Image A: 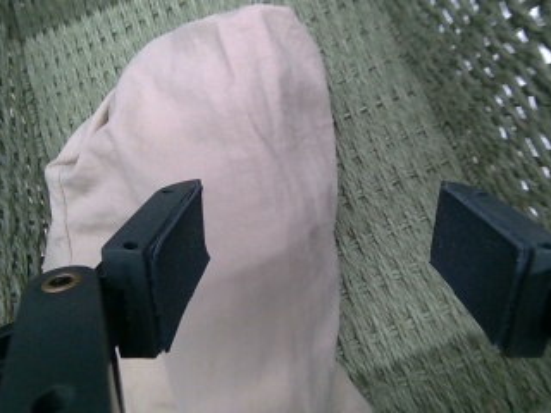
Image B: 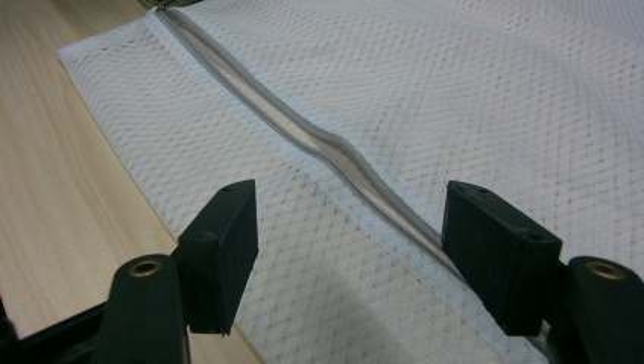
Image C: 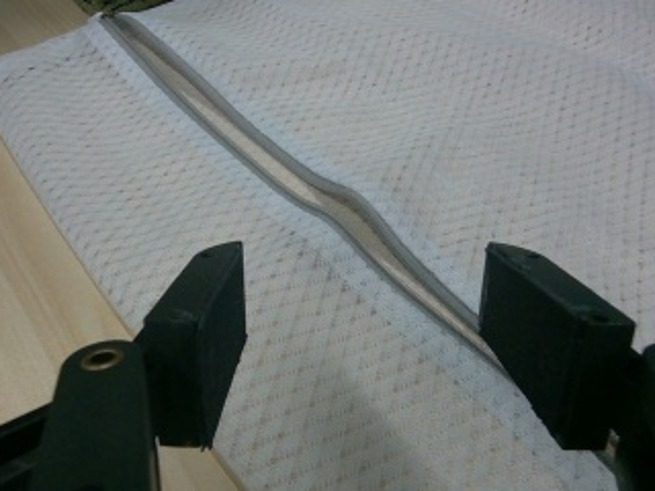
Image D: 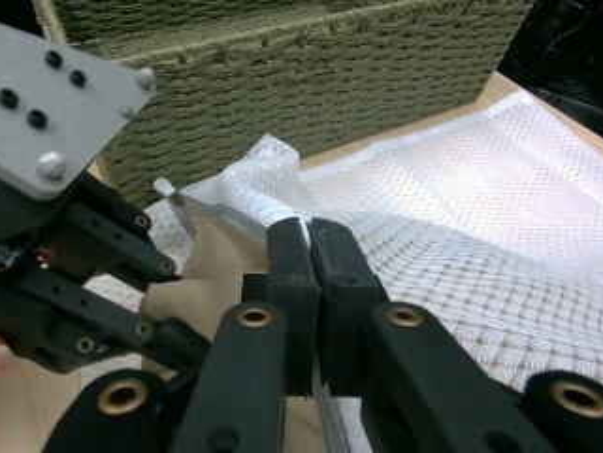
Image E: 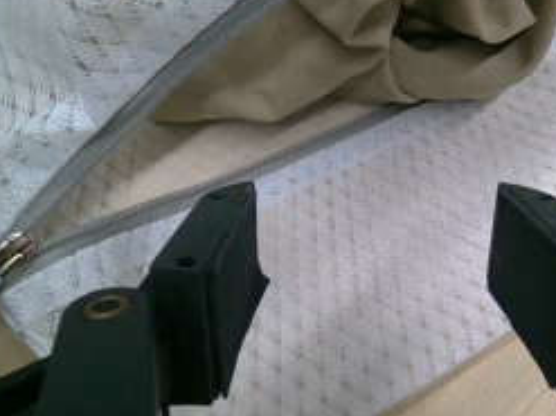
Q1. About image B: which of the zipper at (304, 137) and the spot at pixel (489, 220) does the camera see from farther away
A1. The zipper at (304, 137).

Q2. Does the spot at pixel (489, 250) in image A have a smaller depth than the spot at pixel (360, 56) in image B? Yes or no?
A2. Yes.

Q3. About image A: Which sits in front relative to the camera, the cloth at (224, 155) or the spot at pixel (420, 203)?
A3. The cloth at (224, 155).

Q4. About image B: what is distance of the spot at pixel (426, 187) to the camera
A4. Around 17.1 centimeters.

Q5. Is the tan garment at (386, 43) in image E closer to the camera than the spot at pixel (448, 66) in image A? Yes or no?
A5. Yes.

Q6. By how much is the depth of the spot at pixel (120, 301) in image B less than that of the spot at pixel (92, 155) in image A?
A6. 11.0 centimeters.

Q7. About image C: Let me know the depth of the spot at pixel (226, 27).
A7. Around 26.3 centimeters.

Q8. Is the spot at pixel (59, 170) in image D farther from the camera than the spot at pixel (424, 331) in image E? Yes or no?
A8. No.

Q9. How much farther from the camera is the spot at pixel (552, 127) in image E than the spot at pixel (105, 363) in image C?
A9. 9.5 centimeters.

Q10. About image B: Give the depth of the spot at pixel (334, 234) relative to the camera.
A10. Around 15.6 centimeters.

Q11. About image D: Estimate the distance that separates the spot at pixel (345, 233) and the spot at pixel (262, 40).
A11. Around 18.2 centimeters.

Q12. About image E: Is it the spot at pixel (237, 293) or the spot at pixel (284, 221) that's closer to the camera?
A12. The spot at pixel (237, 293).

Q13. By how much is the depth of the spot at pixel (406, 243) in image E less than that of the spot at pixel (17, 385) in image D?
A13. 6.3 centimeters.

